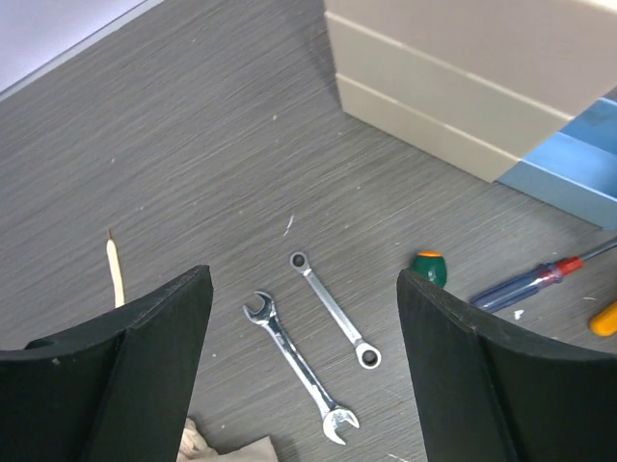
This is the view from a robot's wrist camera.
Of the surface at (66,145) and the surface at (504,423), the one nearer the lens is the surface at (504,423).
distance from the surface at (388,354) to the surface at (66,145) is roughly 449 mm
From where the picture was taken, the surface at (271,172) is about 413 mm away.
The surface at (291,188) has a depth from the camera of 407 mm.
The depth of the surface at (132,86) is 455 mm.
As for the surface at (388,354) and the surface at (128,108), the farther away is the surface at (128,108).
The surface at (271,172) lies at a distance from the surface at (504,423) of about 367 mm.
